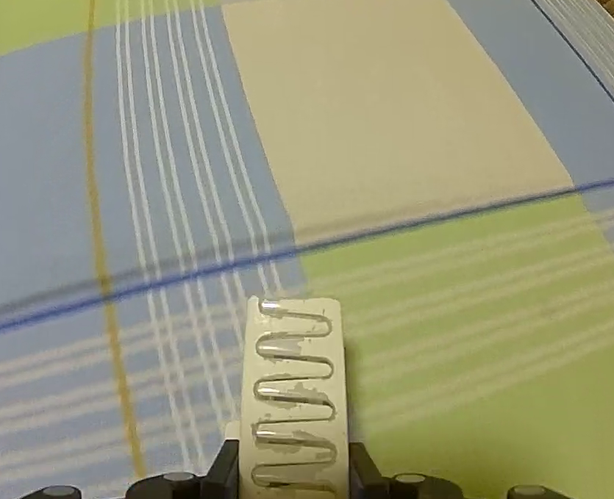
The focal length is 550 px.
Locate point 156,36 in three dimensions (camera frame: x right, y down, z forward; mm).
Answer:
(-81, -119, 279)

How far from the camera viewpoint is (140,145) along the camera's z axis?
0.24m

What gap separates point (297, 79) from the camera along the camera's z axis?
0.879 feet

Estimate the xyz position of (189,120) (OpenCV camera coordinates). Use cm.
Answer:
(-5.4, -6.1, 24.6)

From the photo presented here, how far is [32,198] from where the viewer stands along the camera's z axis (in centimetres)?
21.6

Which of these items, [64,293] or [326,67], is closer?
[64,293]

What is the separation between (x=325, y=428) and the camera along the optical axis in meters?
0.13

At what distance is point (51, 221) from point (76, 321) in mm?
49

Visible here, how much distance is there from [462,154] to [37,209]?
0.19 m

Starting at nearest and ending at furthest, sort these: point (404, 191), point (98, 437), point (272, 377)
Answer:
point (272, 377)
point (98, 437)
point (404, 191)

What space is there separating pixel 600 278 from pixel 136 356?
7.88 inches

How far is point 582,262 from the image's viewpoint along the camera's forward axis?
22.8cm

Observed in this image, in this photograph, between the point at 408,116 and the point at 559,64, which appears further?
the point at 559,64

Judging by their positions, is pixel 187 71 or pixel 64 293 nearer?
pixel 64 293

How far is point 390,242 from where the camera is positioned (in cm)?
22.1

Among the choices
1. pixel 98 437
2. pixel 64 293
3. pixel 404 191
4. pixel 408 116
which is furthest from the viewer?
pixel 408 116

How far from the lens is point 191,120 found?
0.808ft

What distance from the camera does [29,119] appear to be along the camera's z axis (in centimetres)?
24.0

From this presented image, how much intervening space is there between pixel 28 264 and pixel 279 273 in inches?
3.99

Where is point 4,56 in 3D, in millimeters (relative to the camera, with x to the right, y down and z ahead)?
(-170, -116, 265)

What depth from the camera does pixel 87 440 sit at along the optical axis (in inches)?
6.58

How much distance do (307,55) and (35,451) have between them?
227 millimetres

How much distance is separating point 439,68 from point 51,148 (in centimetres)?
20.3
